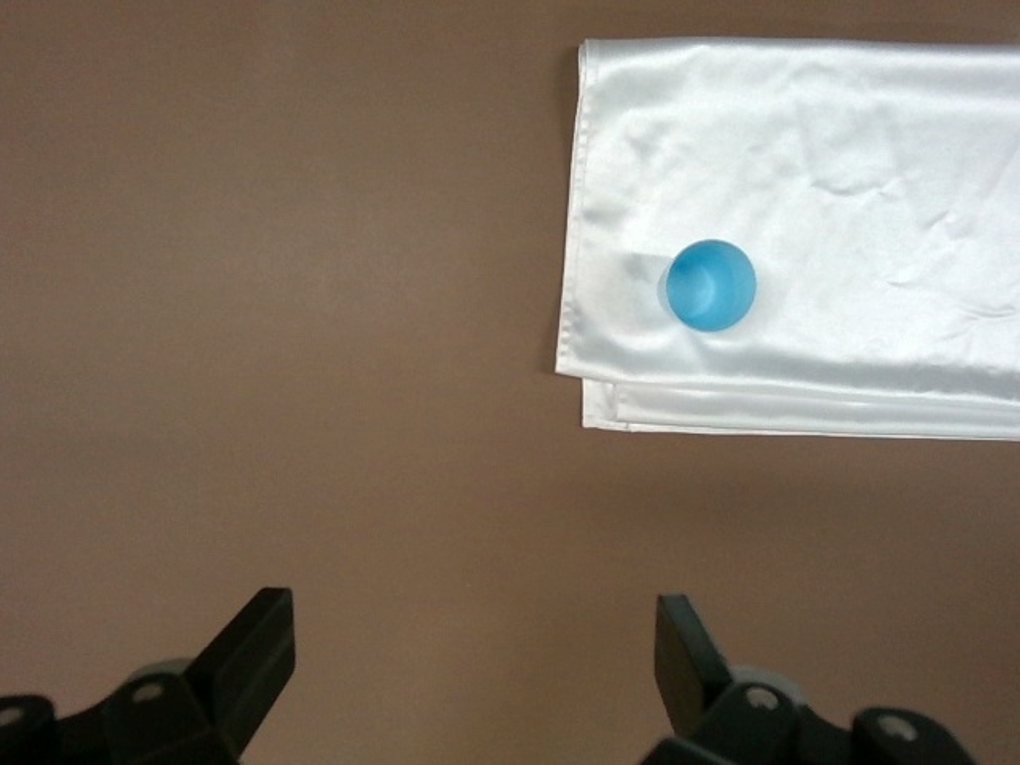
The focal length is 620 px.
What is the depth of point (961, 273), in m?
0.575
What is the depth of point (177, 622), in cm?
63.7
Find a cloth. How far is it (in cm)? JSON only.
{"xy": [855, 163], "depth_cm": 56.8}
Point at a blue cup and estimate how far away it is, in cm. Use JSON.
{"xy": [710, 279], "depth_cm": 51.1}
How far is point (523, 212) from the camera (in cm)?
58.5
